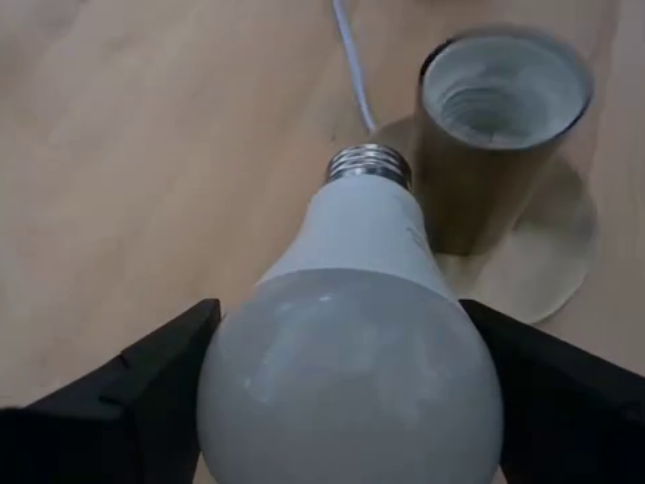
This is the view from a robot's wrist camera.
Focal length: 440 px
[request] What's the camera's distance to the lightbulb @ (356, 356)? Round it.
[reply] 7 cm
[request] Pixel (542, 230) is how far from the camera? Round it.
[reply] 17 cm
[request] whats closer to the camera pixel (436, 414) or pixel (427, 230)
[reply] Pixel (436, 414)
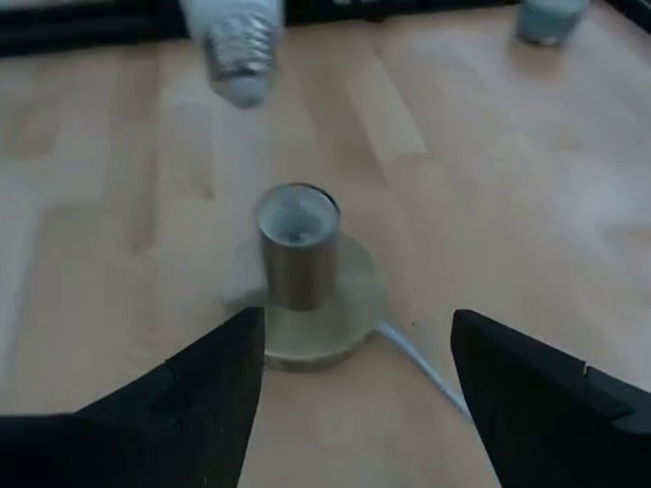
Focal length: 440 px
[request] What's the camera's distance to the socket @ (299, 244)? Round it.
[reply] 21 cm
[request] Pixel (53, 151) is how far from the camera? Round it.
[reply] 36 cm
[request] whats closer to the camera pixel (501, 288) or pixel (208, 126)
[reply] Pixel (501, 288)
